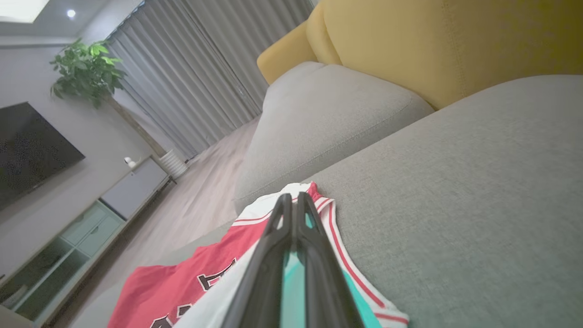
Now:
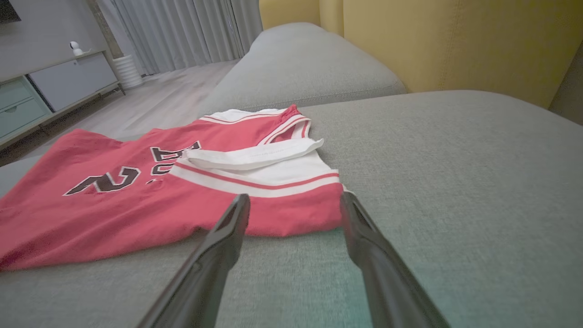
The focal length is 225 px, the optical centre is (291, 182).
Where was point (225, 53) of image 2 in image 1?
[244, 116]
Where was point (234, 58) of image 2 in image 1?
[253, 117]
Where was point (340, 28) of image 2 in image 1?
[334, 56]
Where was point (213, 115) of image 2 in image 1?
[244, 215]
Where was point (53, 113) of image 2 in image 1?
[126, 221]
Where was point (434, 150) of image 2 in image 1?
[489, 209]
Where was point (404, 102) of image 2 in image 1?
[428, 136]
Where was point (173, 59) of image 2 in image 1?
[205, 139]
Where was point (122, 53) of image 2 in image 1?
[165, 151]
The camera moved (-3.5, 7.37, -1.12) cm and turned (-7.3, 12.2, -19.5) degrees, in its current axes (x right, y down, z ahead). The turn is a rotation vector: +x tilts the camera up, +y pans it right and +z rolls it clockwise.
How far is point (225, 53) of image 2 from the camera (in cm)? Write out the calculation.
In image 1: (244, 116)
Lens distortion: small
With the camera's turn undone = (244, 116) rotated by (7.3, -12.2, 19.5) degrees = (222, 57)
Parallax in y = 57 - 53 = 4 px, too small to triangulate
Depth by eye: about 323.3 cm
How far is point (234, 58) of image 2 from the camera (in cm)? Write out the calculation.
In image 1: (253, 117)
Lens distortion: small
With the camera's turn undone = (253, 117) rotated by (7.3, -12.2, 19.5) degrees = (231, 62)
Parallax in y = 62 - 58 = 4 px, too small to triangulate
Depth by eye: about 325.2 cm
